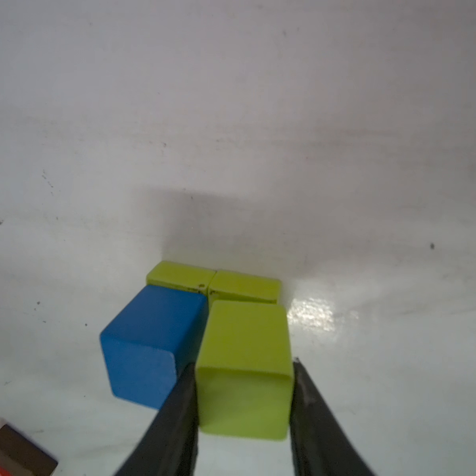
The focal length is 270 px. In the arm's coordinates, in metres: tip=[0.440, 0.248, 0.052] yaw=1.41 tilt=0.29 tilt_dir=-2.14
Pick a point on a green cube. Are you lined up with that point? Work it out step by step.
Green cube: pixel (244, 371)
Going straight down, the gripper lands at: (240, 378)
Error right in the image: about 0.005 m
Error up in the image: about 0.016 m
Image right, in the arm's axes = (cos(yaw), sin(yaw)) = (cos(1.41), sin(1.41)) = (0.160, 0.987)
Image up, in the arm's axes = (-sin(yaw), cos(yaw)) = (-0.987, 0.160)
Move = error right * image right + error up * image up = 0.005 * (0.160, 0.987) + 0.016 * (-0.987, 0.160) = (-0.015, 0.007) m
Goal = tip + move = (0.440, 0.248) + (-0.015, 0.007) = (0.425, 0.255) m
Length of the move = sqrt((-0.015)^2 + 0.007^2) = 0.017 m
Lined up (within 0.02 m)? 0.017 < 0.02, so yes
